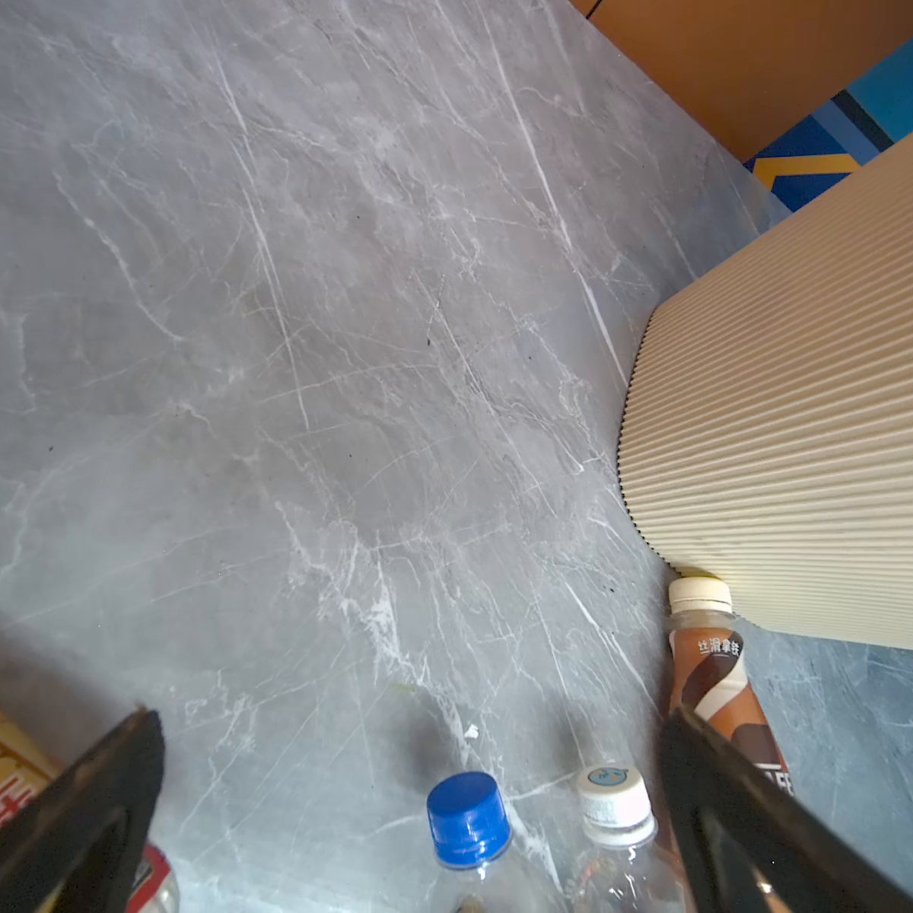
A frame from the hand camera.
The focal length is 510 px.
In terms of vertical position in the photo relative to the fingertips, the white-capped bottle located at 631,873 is further down.
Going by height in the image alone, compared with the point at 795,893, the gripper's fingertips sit higher.
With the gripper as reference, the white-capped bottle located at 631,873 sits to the right.
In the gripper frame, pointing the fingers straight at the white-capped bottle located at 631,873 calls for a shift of 0.109m to the right and 0.200m down.
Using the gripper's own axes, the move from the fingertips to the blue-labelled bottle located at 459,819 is 0.019m to the right, 0.116m down and 0.052m forward.
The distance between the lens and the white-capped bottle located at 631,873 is 0.252m.
